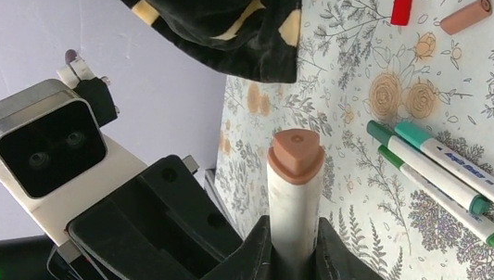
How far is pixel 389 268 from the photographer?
1.064 feet

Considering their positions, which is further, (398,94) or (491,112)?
(398,94)

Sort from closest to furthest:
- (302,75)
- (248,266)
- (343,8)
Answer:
(248,266)
(343,8)
(302,75)

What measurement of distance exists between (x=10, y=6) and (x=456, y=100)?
580mm

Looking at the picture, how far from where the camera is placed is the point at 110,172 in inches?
8.37

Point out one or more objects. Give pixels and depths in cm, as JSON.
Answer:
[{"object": "brownish cap", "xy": [467, 15], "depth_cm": 24.1}, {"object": "red cap", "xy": [402, 3], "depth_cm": 29.6}]

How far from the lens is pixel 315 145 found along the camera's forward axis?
94 millimetres

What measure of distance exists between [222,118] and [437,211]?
486mm

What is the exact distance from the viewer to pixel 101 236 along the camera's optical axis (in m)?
0.181

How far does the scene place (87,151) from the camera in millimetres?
209

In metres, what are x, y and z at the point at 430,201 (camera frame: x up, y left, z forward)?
(-0.045, -0.136, 0.281)

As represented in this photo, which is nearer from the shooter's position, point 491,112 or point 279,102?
point 491,112

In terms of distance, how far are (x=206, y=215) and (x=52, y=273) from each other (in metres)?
0.111

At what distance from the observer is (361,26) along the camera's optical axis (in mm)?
352

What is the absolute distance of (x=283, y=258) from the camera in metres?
0.109

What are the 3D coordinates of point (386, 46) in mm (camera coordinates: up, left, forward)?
(77, -115, 323)

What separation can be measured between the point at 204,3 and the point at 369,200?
0.265 m

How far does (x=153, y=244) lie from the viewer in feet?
0.645
